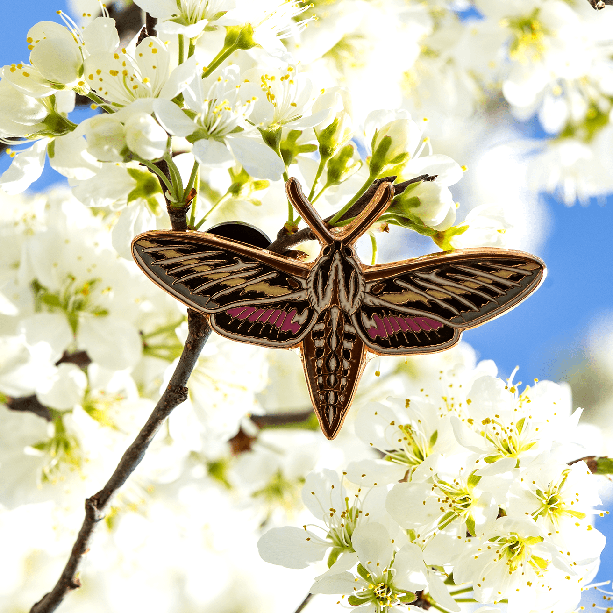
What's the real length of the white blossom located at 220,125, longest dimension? about 1.6 cm
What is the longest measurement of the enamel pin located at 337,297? about 5.3 cm
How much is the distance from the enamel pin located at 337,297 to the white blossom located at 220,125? about 2.8 cm
